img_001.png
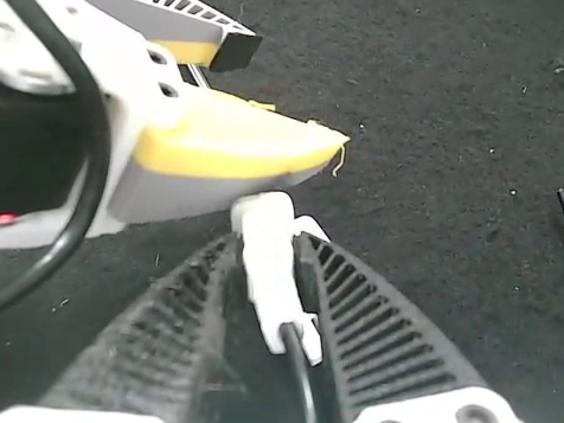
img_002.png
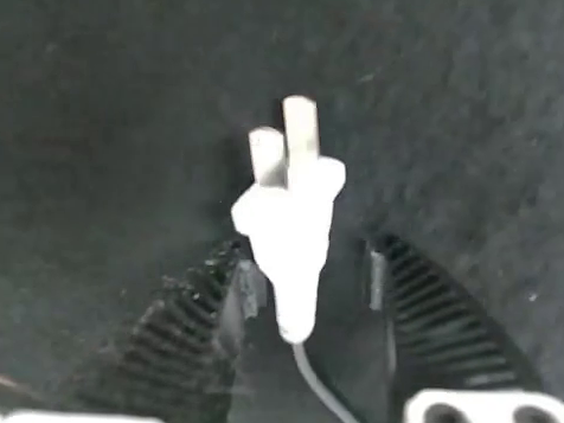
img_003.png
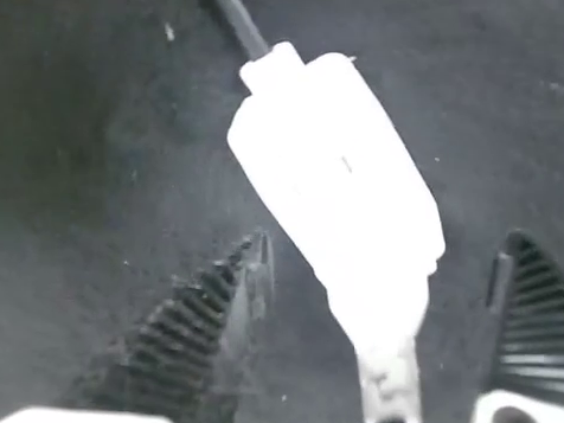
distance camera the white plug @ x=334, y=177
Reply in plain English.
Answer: About 109 millimeters.
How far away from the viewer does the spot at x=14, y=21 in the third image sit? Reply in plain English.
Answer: About 117 millimeters from the camera.
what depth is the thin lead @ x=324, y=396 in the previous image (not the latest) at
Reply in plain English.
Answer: About 139 millimeters from the camera.
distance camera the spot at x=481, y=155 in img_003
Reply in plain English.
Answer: The camera is 124 millimeters from the spot at x=481, y=155 in img_003.
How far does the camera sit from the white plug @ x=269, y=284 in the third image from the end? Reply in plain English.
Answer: That's 118 millimeters.
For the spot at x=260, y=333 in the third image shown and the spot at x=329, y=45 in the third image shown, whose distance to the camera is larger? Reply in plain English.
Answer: The more distant is the spot at x=260, y=333 in the third image shown.
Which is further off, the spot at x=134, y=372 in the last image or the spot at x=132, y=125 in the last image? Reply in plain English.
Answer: I'd go with the spot at x=132, y=125 in the last image.
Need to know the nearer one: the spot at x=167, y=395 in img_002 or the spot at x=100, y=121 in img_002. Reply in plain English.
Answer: Should be the spot at x=167, y=395 in img_002.
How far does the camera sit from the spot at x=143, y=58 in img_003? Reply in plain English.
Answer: About 118 millimeters from the camera.
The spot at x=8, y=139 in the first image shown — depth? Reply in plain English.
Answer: It's 93 millimeters away.
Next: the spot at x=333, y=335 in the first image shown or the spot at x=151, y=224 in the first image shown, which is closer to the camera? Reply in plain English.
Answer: Going with the spot at x=333, y=335 in the first image shown.
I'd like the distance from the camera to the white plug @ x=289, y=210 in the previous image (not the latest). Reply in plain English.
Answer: Somewhere near 107 millimeters.
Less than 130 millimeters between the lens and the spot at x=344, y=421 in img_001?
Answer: yes
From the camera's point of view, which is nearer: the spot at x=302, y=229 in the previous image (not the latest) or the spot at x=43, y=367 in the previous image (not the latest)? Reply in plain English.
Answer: The spot at x=302, y=229 in the previous image (not the latest), it seems.
